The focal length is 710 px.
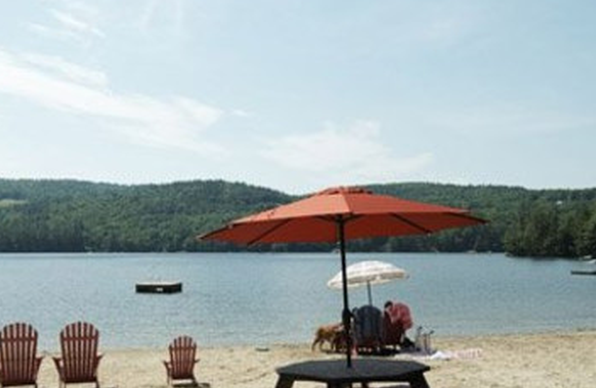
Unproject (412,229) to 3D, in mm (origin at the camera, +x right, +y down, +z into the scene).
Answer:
(1154, 383, 7465)

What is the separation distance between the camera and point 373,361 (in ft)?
23.4

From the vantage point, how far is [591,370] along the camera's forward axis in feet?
42.5

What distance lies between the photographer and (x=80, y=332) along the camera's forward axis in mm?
11197

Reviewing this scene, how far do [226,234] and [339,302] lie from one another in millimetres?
34731

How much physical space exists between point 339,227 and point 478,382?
19.2ft

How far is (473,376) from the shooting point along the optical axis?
12272 millimetres

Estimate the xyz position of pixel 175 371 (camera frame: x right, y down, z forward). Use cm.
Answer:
(-207, 299, 1166)

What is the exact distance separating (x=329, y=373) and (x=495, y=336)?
15.3 meters

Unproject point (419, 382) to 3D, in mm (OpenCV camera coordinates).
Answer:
(1089, 1723, 6522)

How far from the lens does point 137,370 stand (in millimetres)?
13544

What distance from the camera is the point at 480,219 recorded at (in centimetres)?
702

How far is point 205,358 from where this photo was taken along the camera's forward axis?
15317 mm

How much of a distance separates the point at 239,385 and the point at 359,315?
14.2ft

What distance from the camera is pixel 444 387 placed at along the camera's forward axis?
11311mm

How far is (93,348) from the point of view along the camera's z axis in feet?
37.0
